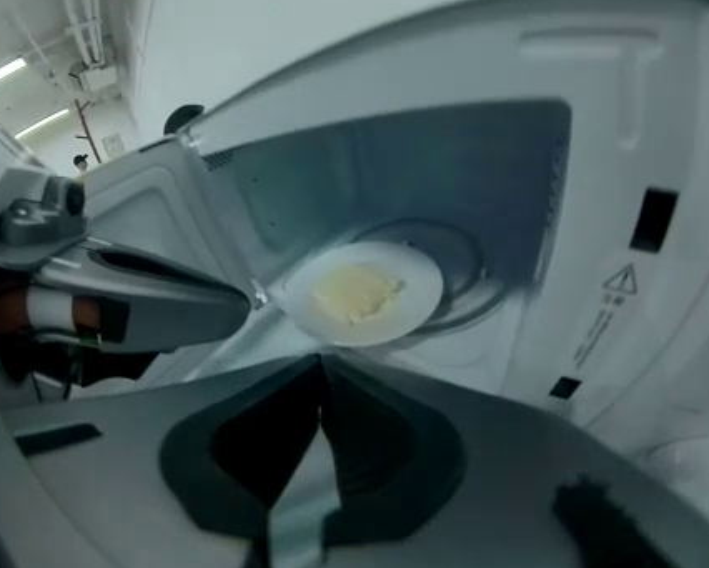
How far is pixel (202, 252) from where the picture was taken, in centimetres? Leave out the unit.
24.2

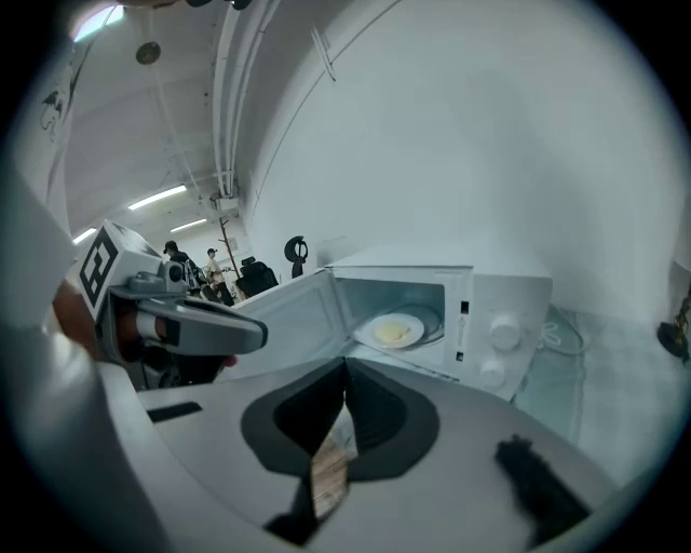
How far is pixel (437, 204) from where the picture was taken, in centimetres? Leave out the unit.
51.4

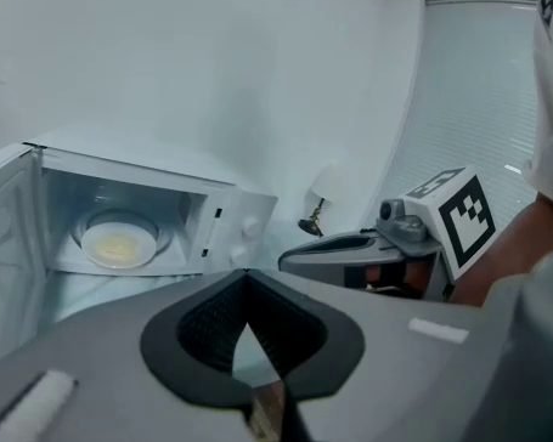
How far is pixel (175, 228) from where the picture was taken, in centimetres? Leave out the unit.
45.3

